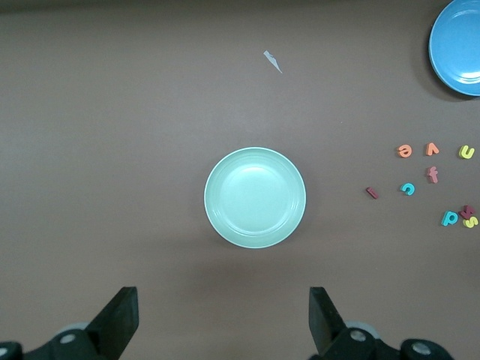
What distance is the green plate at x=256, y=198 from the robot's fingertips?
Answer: 42.3 centimeters
